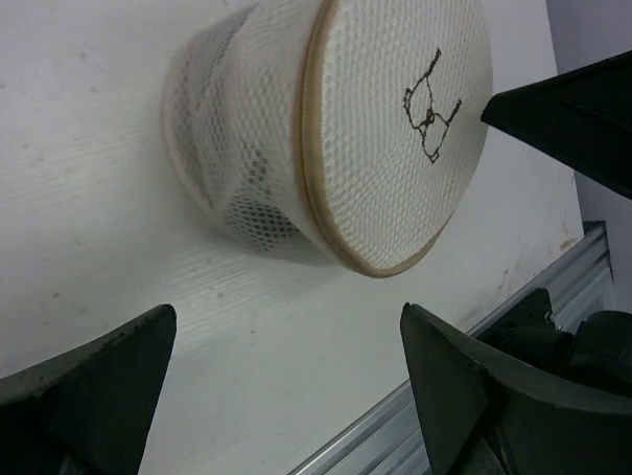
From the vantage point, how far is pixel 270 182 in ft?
0.589

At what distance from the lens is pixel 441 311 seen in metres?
0.396

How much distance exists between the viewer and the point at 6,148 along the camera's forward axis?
207 millimetres

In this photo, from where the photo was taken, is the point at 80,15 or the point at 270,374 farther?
the point at 270,374

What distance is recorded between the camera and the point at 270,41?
0.554ft

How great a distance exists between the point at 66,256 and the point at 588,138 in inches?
10.63

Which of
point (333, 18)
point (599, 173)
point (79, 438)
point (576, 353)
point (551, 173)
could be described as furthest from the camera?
point (551, 173)

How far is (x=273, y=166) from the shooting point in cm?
17.2

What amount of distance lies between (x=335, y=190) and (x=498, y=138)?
35.9cm

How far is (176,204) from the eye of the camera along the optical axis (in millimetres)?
255

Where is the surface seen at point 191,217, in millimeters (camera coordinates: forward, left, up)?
(260, 79, 13)

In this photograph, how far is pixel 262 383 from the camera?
287mm

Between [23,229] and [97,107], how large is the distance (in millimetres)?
78

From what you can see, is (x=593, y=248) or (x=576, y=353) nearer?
(x=576, y=353)

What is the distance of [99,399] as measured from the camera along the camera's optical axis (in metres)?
0.092

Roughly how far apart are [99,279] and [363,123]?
171 mm

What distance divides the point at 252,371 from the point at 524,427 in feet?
0.782

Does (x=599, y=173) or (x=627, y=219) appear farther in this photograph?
(x=627, y=219)

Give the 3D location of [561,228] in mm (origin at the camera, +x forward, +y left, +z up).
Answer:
(535, -325, 12)

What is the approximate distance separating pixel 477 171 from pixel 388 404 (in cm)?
25.5

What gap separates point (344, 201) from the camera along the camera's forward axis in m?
0.172

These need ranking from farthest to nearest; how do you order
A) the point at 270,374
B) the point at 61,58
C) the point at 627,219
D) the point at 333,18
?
the point at 627,219
the point at 270,374
the point at 61,58
the point at 333,18

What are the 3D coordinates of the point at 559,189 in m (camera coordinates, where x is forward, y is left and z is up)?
(0.532, -0.320, 0.063)
